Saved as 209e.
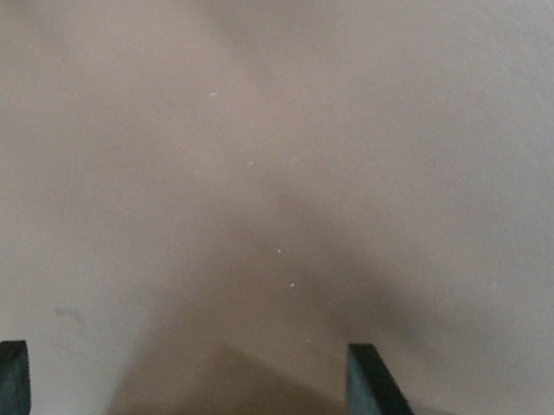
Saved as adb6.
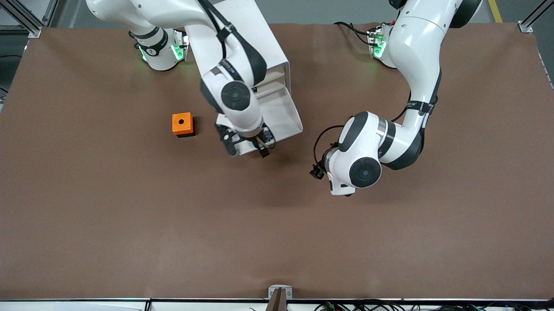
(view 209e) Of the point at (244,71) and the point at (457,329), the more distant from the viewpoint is the point at (457,329).
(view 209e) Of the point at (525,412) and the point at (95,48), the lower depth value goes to the point at (95,48).
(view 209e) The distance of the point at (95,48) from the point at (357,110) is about 13.6 centimetres.
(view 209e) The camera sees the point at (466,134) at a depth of 25.7 centimetres.
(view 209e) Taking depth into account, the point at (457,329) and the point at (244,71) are 19.3 centimetres apart.
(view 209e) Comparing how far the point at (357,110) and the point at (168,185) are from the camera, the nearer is the point at (357,110).
